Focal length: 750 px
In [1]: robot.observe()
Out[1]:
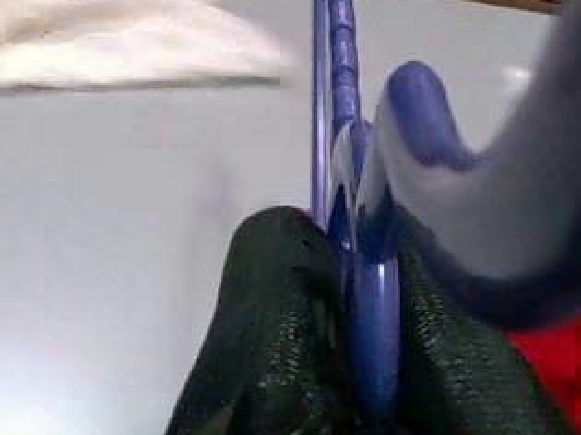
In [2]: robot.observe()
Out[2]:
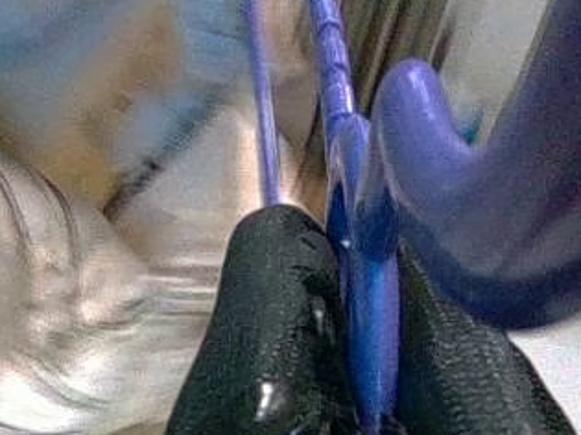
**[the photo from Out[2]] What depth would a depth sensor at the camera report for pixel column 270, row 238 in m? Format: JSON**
{"result_m": 0.080}

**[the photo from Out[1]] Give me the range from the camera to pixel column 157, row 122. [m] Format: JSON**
{"result_m": 0.458}

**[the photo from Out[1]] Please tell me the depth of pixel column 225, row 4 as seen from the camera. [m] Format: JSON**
{"result_m": 0.635}

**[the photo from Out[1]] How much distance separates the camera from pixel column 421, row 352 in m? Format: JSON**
{"result_m": 0.067}

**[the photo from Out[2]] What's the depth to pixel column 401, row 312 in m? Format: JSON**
{"result_m": 0.070}

